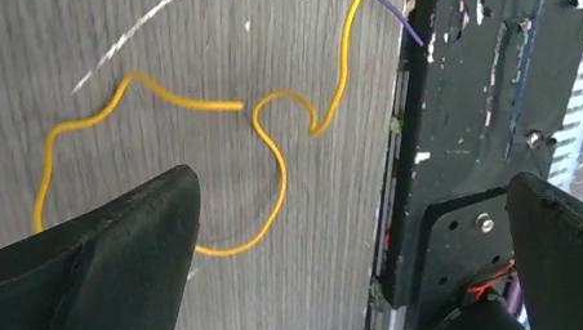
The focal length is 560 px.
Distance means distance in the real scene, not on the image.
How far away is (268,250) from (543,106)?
0.538 feet

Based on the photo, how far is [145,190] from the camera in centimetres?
12.9

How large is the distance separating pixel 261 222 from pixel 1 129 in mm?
107

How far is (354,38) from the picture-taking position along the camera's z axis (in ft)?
0.721

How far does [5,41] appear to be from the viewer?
0.172 meters

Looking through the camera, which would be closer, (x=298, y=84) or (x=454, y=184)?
(x=298, y=84)

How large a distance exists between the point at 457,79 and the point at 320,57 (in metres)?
0.075

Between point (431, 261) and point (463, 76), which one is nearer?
point (463, 76)

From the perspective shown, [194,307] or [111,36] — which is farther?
[194,307]

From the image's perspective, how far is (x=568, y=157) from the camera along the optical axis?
1.063ft

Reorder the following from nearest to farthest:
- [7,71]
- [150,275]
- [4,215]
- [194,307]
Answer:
1. [150,275]
2. [7,71]
3. [4,215]
4. [194,307]

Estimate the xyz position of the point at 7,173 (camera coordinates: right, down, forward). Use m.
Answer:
(-0.091, 0.002, 0.194)

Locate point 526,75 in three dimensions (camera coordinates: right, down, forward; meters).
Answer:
(0.120, -0.045, 0.270)

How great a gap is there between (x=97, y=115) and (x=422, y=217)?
0.174 metres

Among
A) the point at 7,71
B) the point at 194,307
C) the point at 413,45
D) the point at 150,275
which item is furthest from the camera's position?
the point at 194,307

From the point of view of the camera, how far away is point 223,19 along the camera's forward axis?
0.194m

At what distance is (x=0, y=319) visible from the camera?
0.074 m

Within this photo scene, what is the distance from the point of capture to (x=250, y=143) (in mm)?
227

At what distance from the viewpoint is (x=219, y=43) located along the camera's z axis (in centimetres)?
19.9

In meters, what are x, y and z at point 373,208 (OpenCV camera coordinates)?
(0.041, 0.021, 0.277)

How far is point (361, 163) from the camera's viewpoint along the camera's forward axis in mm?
257

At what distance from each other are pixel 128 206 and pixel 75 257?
2.5 cm

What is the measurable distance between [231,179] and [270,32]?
0.063 meters
